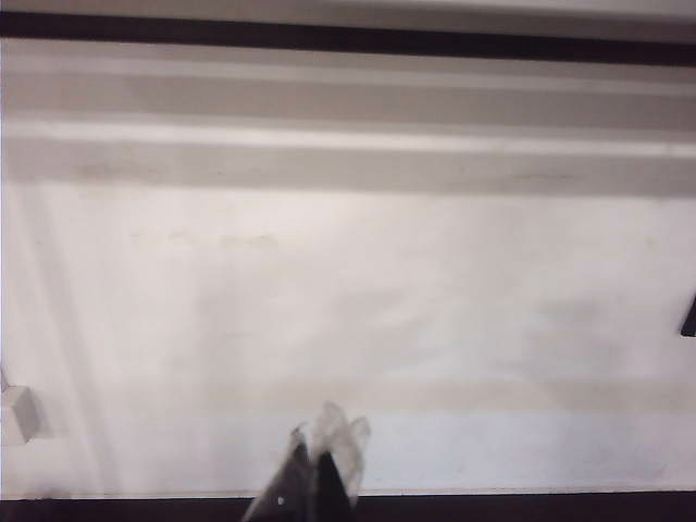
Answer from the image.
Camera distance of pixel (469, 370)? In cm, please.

55.1

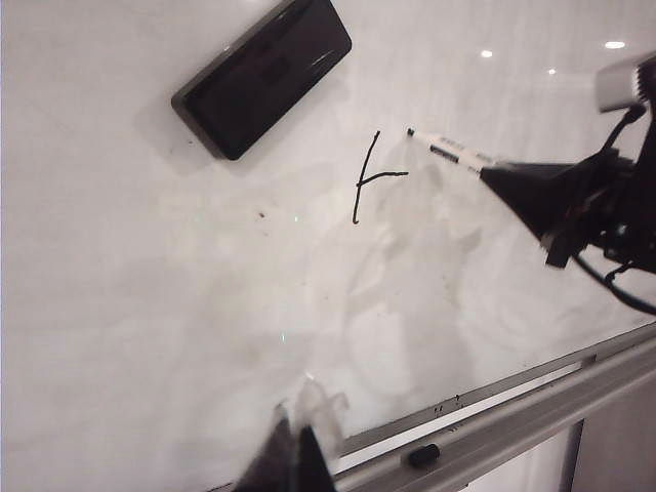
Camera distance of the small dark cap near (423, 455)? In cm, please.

49.5

